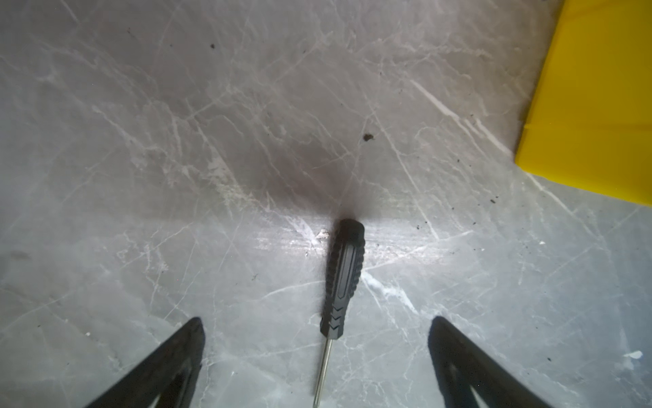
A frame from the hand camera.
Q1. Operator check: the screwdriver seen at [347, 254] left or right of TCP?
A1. Should be right.

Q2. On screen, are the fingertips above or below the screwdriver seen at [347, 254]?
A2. In the camera image, the fingertips are below the screwdriver seen at [347, 254].

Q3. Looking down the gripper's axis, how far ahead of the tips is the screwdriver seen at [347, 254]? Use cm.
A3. Roughly 3.9 cm.

